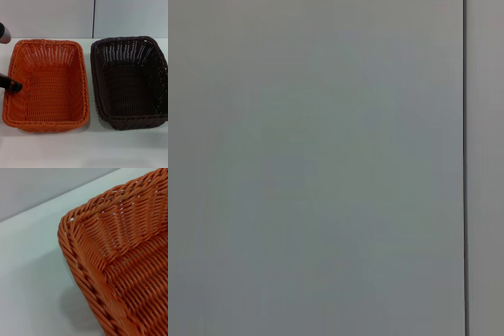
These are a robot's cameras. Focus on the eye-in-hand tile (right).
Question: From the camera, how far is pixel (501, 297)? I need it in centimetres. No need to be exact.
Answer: 42 cm

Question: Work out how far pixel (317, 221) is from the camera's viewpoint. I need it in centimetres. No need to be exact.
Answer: 43 cm

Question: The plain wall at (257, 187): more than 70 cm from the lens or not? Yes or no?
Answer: no

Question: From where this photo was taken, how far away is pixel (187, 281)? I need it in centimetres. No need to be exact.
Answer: 42 cm

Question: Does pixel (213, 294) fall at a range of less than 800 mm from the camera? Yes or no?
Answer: yes

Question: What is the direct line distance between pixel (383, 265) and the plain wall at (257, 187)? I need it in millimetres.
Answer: 118 mm

